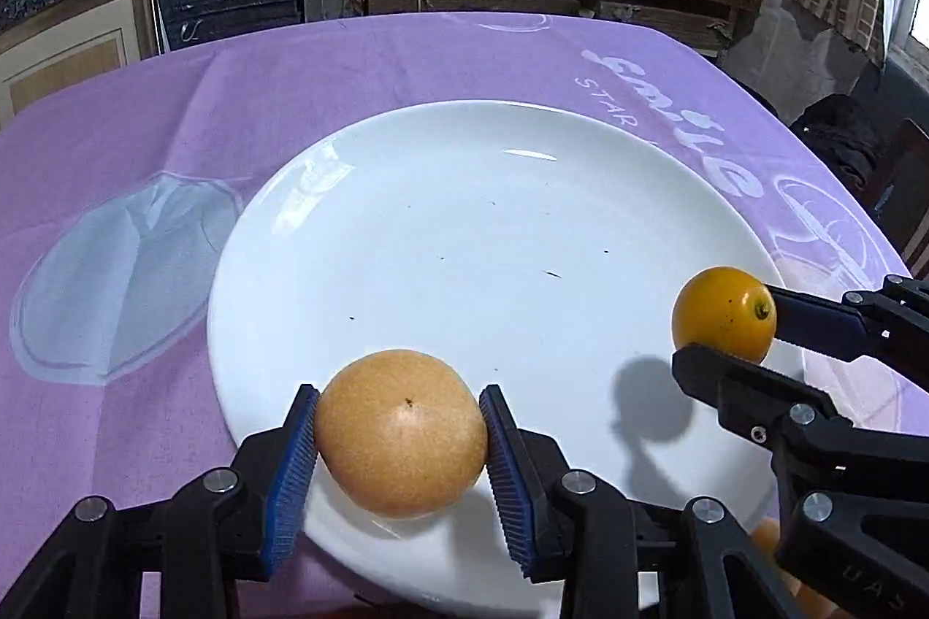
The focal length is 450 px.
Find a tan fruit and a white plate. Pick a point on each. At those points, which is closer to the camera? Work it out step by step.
Tan fruit: pixel (401, 433), depth: about 9.5 cm
White plate: pixel (545, 194), depth: about 23.9 cm
Depths: 9.5 < 23.9
Closer to the camera: tan fruit
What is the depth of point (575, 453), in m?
0.147
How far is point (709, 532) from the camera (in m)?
0.057
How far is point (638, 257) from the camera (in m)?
0.209
